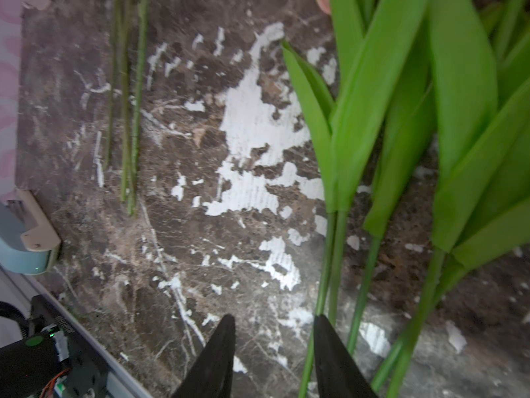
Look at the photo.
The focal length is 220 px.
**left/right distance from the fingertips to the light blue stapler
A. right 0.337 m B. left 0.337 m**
B. left 0.337 m

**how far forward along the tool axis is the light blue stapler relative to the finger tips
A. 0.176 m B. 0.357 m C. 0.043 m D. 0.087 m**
A. 0.176 m

